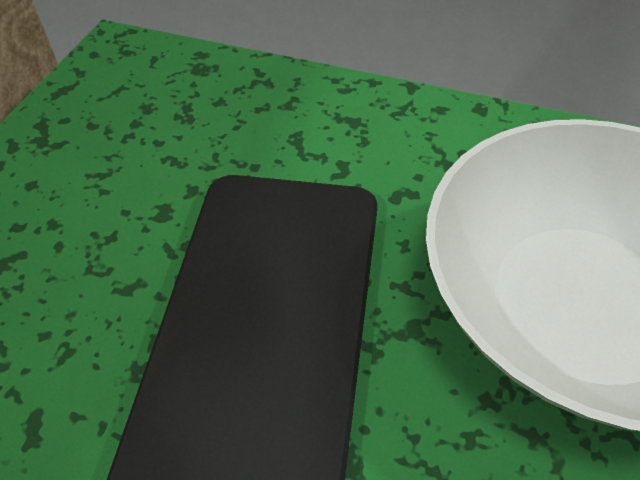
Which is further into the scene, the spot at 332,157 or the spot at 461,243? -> the spot at 332,157
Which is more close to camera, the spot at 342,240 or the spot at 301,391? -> the spot at 301,391
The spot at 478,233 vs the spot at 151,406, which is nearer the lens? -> the spot at 151,406
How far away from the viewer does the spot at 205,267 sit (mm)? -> about 247 mm
